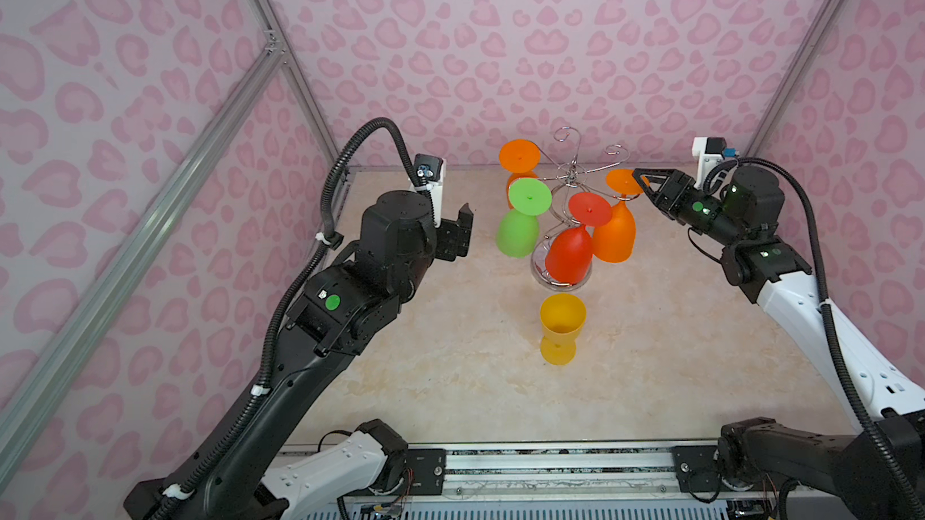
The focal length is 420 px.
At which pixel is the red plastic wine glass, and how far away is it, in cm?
(570, 250), 76.5 cm
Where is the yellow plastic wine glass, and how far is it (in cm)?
(563, 315), 82.0 cm
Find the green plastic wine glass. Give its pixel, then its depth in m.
(517, 229), 0.794 m
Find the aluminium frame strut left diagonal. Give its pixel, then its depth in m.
(97, 312), 0.526 m
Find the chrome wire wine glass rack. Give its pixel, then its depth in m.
(571, 180), 0.774 m
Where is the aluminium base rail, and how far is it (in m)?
(430, 481), 0.738 m
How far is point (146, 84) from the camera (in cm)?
64.0
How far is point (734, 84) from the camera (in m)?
1.07
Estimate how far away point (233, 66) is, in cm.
82.9
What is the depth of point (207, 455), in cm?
37.7
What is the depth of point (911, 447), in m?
0.38
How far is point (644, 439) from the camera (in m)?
0.80
